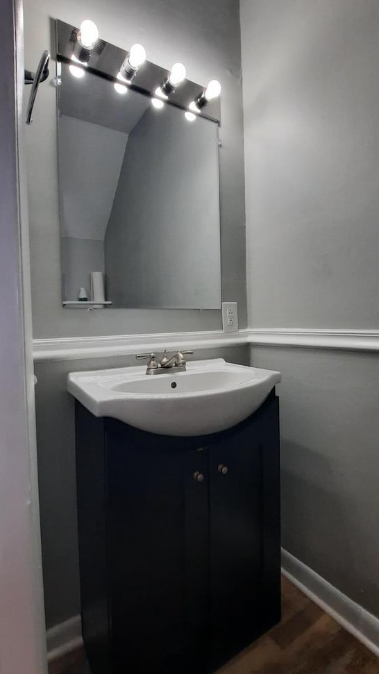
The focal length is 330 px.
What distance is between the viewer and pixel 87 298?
44.8 inches

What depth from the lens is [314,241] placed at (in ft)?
3.82

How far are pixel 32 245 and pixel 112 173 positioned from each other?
1.31ft

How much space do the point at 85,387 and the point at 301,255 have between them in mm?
879

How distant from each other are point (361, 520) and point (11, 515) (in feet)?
3.42

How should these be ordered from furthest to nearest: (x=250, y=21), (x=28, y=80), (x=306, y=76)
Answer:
(x=250, y=21), (x=306, y=76), (x=28, y=80)

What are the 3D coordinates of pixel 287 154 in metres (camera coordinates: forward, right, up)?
(1.25, 0.38, 0.69)

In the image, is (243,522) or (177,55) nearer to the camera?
(243,522)

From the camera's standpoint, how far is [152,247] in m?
1.31

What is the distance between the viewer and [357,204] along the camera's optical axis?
3.32 feet

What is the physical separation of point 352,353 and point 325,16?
1.11 metres

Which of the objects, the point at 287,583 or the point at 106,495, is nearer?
the point at 106,495

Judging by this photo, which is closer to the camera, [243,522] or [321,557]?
[243,522]

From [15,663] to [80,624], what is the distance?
793mm

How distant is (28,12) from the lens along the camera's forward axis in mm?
1032

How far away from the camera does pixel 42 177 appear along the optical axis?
1073 mm

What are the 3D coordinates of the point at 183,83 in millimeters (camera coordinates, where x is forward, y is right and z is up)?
(1299, -22, 991)

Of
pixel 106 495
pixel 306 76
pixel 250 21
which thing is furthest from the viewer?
pixel 250 21

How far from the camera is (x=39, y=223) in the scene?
107 cm

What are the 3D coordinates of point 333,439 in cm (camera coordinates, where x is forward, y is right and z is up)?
(113, 50, -35)

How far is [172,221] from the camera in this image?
136 cm

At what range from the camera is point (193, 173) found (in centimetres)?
140

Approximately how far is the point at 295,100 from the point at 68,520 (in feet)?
5.42
